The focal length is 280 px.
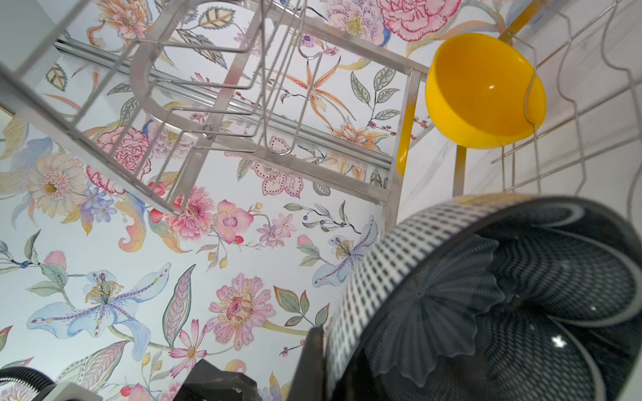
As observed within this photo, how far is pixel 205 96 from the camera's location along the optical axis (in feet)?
2.517

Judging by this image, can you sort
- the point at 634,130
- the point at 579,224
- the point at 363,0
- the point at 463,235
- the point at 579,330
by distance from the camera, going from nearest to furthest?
the point at 463,235 < the point at 579,224 < the point at 579,330 < the point at 634,130 < the point at 363,0

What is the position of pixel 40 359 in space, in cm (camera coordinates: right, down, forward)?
(-55.9, 29.6, 58.4)

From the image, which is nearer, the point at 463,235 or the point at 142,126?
the point at 463,235

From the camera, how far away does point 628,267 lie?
0.085 meters

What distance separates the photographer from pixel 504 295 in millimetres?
119

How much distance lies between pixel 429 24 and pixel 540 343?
464mm

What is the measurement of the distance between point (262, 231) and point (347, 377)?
679 mm

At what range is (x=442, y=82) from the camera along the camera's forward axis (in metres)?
0.240

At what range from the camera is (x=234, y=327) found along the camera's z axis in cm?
66.3

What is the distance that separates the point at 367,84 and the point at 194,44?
15.45 inches

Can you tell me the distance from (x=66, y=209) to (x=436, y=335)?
82.9 cm

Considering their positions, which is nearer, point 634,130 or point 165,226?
point 634,130

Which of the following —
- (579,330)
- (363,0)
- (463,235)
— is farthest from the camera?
(363,0)

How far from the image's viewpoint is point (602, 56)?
0.240m

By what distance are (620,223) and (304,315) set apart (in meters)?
0.687

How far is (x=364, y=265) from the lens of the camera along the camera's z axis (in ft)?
0.267

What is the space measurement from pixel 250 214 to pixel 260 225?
0.129 ft

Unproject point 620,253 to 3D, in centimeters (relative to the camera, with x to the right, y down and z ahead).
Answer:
(9.4, 1.6, 8.4)

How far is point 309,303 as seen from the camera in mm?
708

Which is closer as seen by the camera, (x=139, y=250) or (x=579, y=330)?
(x=579, y=330)

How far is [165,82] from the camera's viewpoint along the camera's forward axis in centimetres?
75.6

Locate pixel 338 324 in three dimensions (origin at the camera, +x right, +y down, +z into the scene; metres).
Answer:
(0.005, 0.031, 0.076)
